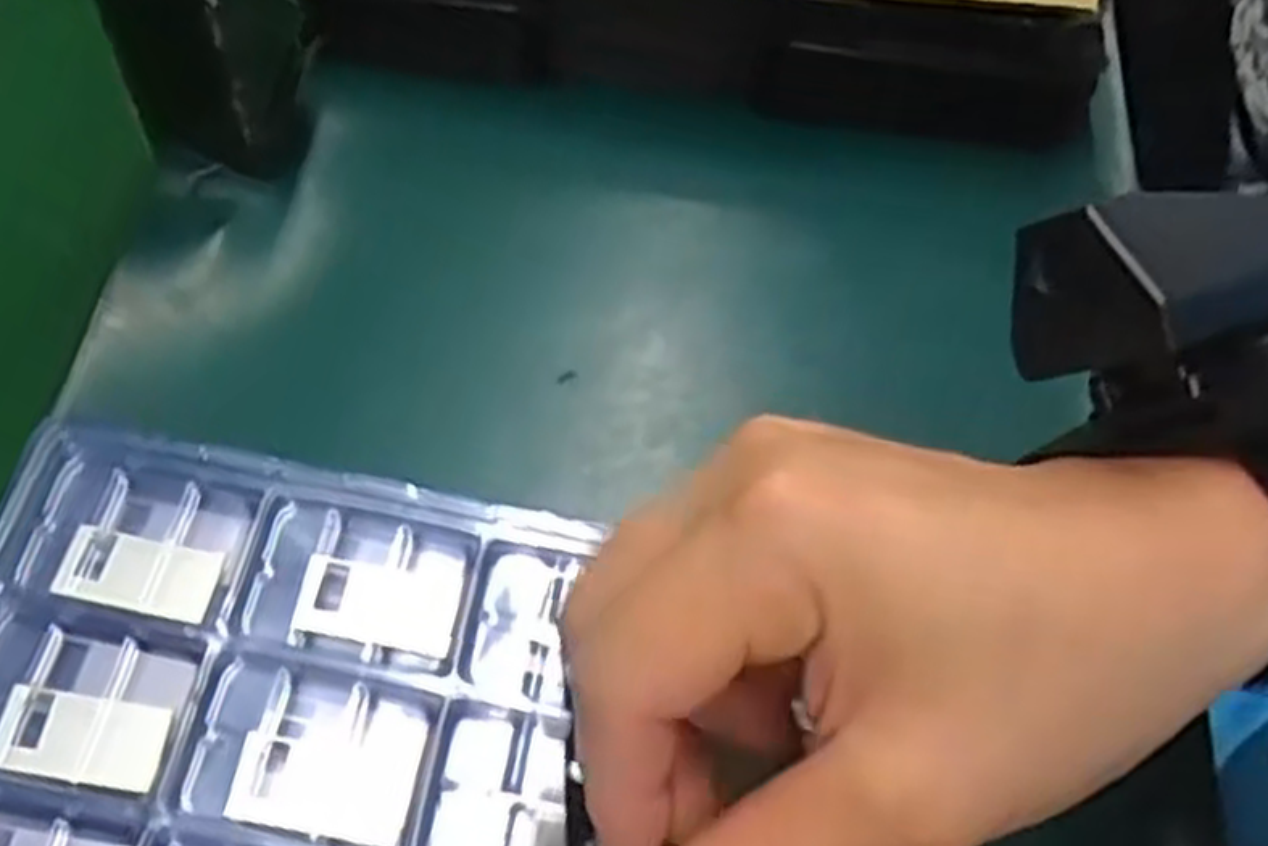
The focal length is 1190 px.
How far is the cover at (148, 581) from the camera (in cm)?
33.3
